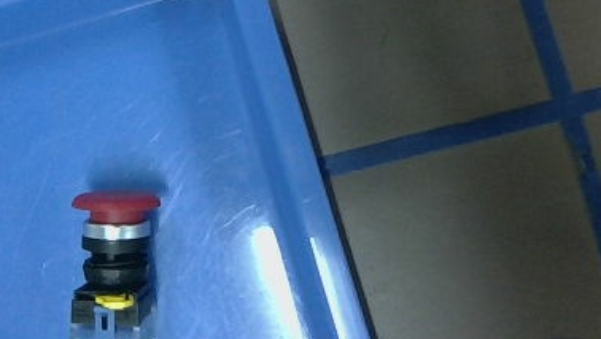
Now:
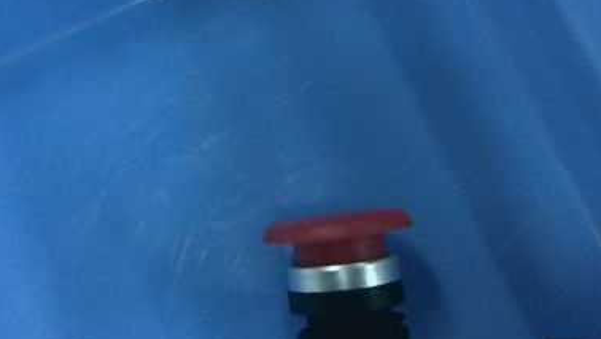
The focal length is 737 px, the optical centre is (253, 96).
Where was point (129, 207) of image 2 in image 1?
[7, 167]
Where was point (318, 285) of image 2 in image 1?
[100, 235]
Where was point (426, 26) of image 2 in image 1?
[203, 81]
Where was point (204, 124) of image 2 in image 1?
[58, 123]
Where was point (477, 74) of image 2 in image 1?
[229, 116]
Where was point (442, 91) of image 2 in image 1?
[206, 123]
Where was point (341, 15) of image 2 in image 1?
[152, 66]
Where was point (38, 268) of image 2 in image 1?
out of view
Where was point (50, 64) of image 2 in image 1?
out of view
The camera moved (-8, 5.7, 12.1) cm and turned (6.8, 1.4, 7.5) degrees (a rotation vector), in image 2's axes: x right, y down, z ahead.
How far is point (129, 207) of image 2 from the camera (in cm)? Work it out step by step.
Match in image 1: (7, 167)
Lens distortion: small
Without the rotation = (7, 167) rotated by (-6.8, -1.4, -7.5) degrees = (-1, 291)
Disparity in x = -1 - 129 = -130 px
Pixels from centre = -1 - 253 = -254 px
Depth = (focal length * move right - pixels from centre * move ahead) / disparity = (737 * (-8) - (-254) * 12.1) / (-130) = (-5896 - (-3073.4)) / (-130) = -2822.6 / (-130) = 21.7 cm
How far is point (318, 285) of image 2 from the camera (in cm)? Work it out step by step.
Match in image 1: (100, 235)
Lens distortion: small
Without the rotation = (100, 235) rotated by (-6.8, -1.4, -7.5) degrees = (102, 350)
Disparity in x = 102 - 318 = -216 px
Pixels from centre = 102 - 253 = -151 px
Depth = (focal length * move right - pixels from centre * move ahead) / disparity = (737 * (-8) - (-151) * 12.1) / (-216) = (-5896 - (-1827.1)) / (-216) = -4068.9 / (-216) = 18.8 cm
